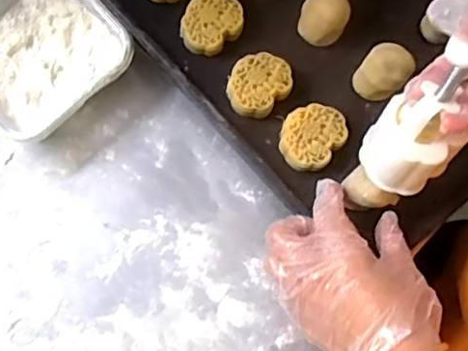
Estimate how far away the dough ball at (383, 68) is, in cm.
53.2
